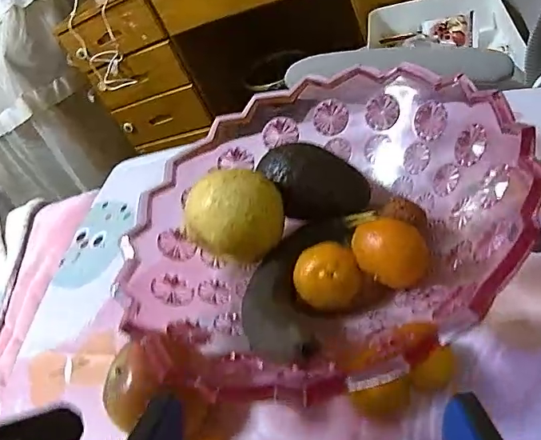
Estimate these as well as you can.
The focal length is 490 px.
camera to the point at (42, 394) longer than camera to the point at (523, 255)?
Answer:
yes
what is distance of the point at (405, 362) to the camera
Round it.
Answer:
19 centimeters
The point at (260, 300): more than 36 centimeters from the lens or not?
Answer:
no
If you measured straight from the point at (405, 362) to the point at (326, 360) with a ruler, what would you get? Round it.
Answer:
6 centimeters
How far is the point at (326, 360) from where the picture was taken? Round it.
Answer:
24 centimeters
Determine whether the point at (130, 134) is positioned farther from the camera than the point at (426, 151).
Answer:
yes
